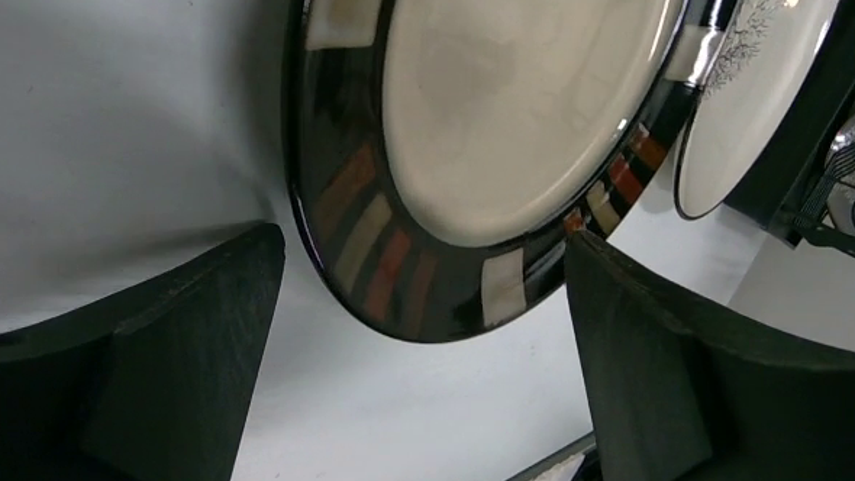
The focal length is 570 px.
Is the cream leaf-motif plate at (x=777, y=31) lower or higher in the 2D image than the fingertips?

higher

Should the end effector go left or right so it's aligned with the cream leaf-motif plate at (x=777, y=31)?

right

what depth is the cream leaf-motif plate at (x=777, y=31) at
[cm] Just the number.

37.2

